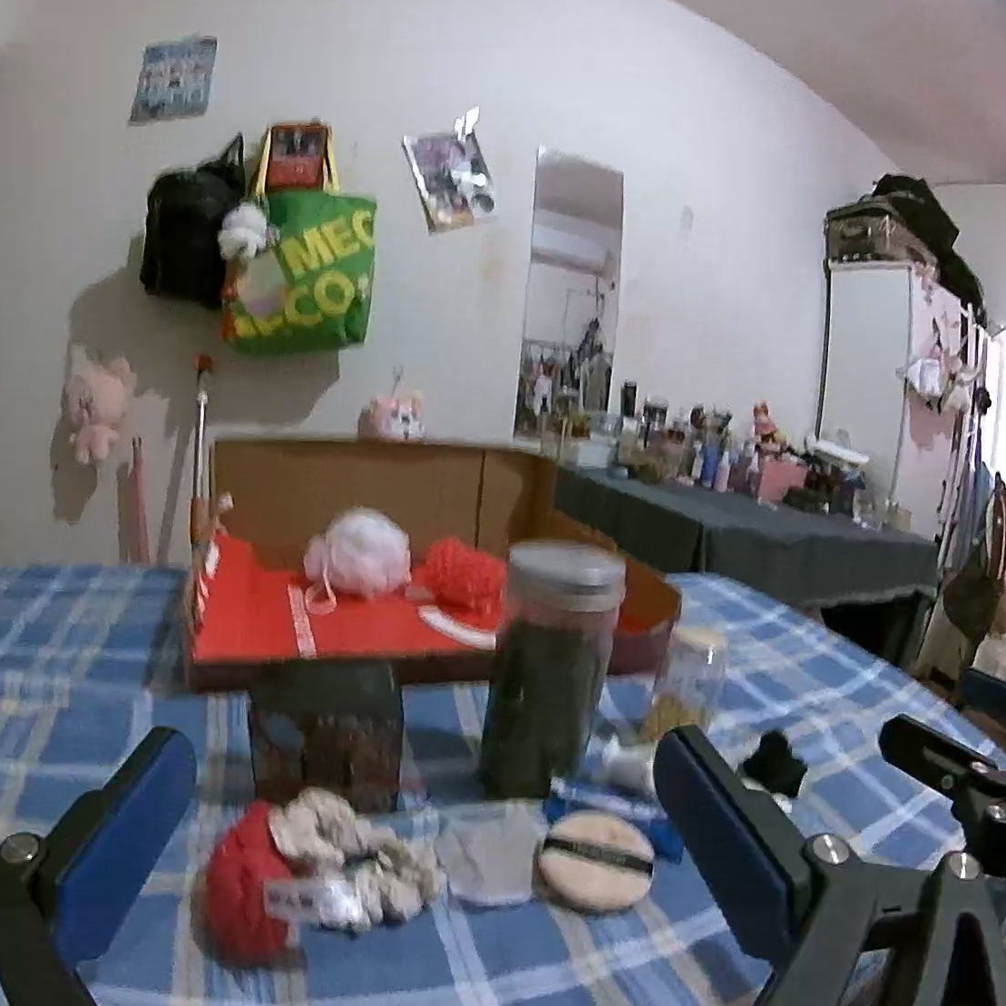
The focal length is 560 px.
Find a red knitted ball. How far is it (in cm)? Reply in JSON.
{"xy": [246, 895], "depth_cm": 15.9}
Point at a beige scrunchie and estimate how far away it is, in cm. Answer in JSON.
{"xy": [359, 854], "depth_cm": 20.9}
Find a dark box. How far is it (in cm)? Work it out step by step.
Pixel: (327, 732)
Endpoints: (249, 735), (403, 737)
Size in pixels = sqrt((403 - 249)^2 + (737 - 735)^2) = 154 px
Actual size ≈ 6.8 cm
Depth = focal length * actual size / size in pixels = 560 * 6.8 / 154 = 24.7 cm
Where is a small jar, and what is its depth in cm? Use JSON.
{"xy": [690, 678], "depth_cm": 29.7}
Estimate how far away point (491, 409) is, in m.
1.445
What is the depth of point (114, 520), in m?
1.289
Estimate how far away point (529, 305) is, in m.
1.373
